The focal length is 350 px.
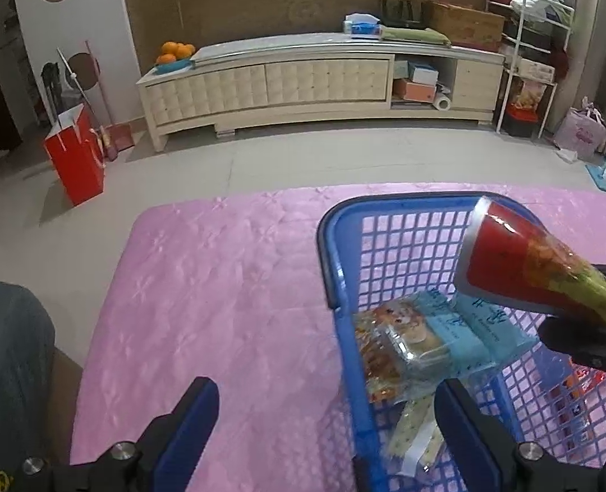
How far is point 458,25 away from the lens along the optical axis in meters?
1.240

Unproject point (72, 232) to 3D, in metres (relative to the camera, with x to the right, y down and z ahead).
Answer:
(-0.946, -0.084, 1.180)

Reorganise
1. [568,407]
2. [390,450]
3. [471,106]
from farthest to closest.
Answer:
[471,106] > [390,450] > [568,407]

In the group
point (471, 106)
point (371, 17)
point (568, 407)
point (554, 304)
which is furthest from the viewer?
point (471, 106)

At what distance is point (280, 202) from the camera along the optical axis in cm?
45.4

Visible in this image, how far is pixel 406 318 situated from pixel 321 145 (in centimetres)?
127.2

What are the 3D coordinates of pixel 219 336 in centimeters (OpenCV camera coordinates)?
(-8.1, 8.5, 31.5)

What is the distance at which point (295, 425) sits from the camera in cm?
24.9

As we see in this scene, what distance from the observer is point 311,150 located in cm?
139.9

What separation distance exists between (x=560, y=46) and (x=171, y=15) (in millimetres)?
1920

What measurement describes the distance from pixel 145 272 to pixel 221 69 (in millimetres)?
1219

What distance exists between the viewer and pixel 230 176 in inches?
51.55

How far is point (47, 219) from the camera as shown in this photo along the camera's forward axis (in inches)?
50.30

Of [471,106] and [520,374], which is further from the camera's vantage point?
[471,106]

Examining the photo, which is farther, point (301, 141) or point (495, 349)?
point (301, 141)

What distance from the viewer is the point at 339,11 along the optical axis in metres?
1.436

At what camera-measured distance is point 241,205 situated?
456 mm

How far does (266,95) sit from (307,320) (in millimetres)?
1331

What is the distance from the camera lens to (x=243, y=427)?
0.249 m

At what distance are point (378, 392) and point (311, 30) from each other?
1769 millimetres

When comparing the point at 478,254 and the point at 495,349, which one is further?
the point at 495,349

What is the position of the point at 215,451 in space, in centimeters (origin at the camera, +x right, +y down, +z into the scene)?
(-7.4, 16.3, 23.5)

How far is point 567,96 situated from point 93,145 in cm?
236.2
